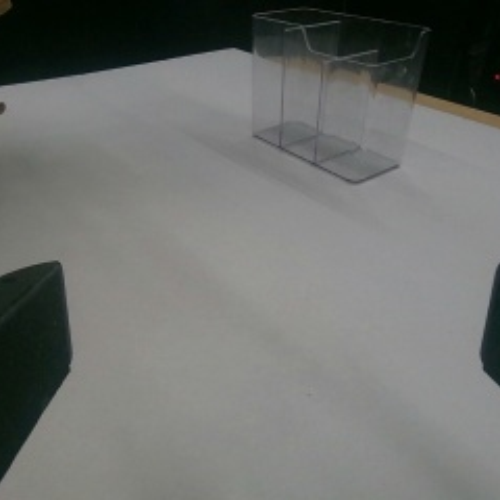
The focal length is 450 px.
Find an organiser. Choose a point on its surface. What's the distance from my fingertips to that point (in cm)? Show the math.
Where the fingertips would meet: pixel (262, 276), depth ≈ 11.2 cm
Organiser: pixel (338, 88), depth ≈ 31.2 cm
Ahead = object depth - fingertip depth = 31.2 - 11.2 = 20.0 cm
Right of the fingertips ≈ 6.9 cm
Down from the fingertips ≈ -11.8 cm
Total distance = √(ahead² + right² + down²) = √(20.0² + 6.9² + (-11.8)²) = 24.2 cm
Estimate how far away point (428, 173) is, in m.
0.354
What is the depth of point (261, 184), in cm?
34.1
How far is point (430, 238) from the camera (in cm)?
27.9
